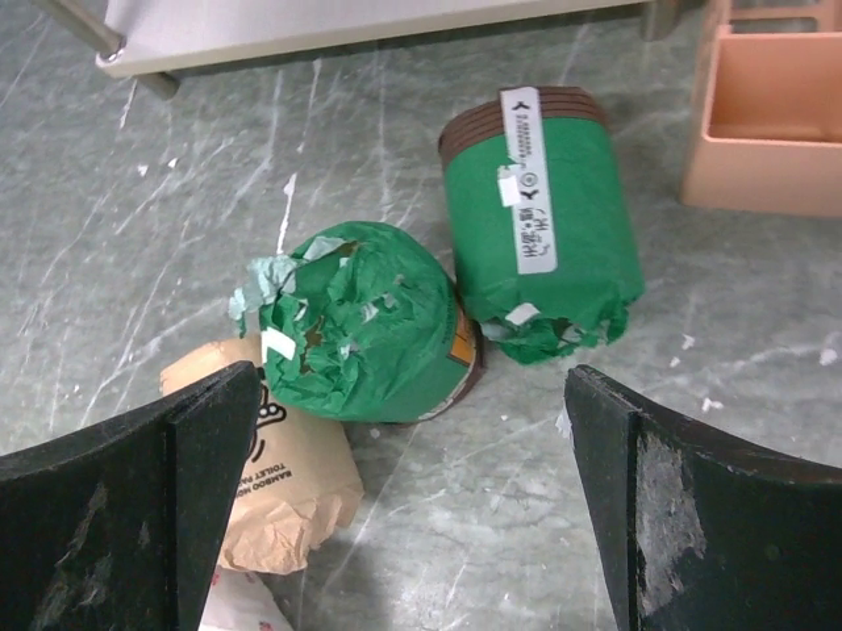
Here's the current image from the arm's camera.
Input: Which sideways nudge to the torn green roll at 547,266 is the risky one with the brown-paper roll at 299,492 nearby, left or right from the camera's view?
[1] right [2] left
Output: [2] left
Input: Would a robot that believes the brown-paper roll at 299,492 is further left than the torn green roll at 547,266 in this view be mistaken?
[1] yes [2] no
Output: [2] no
